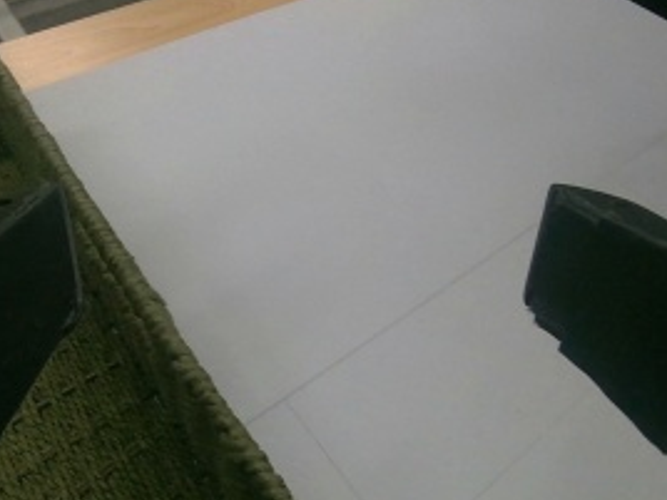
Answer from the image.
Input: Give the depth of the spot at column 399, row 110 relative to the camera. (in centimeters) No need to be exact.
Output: From where the picture was taken, the spot at column 399, row 110 is about 43 cm away.
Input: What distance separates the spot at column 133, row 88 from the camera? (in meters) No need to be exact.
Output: Measured from the camera, the spot at column 133, row 88 is 0.40 m away.
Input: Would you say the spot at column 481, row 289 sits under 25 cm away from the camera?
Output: No
